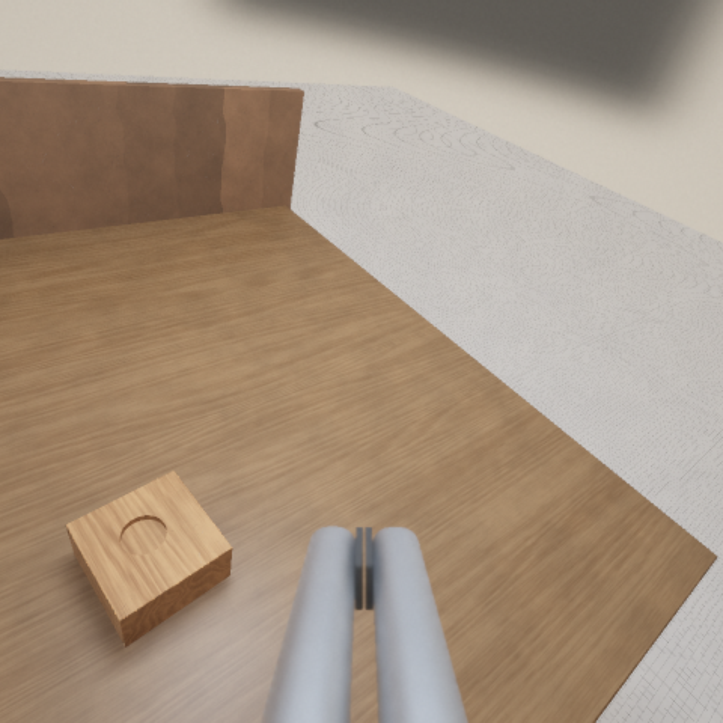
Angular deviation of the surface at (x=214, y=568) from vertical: 1°
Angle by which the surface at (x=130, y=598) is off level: 0°
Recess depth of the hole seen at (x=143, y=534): 0.006 m
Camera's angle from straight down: 51°
